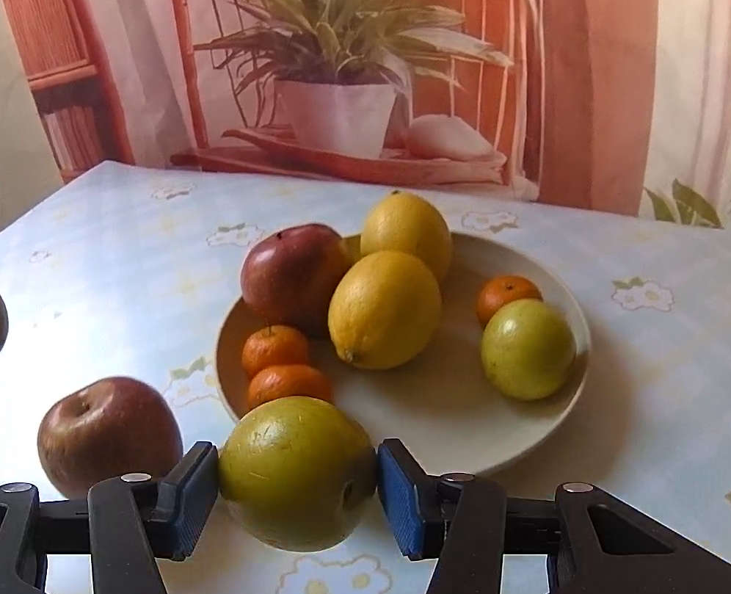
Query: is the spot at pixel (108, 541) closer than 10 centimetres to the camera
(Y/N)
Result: Y
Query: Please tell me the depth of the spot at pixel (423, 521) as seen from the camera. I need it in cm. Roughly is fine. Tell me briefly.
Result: Close to 9 centimetres.
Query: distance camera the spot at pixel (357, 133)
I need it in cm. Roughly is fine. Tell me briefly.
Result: Looks like 57 centimetres.
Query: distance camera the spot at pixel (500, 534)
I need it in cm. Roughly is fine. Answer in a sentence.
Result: It's about 8 centimetres away.
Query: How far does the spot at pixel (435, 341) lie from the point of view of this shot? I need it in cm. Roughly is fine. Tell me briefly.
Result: Roughly 30 centimetres from the viewpoint.
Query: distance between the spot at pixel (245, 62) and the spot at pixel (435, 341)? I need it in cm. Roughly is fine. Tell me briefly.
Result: Straight line: 43 centimetres.
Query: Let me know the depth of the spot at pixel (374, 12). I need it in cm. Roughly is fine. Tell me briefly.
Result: Roughly 48 centimetres.
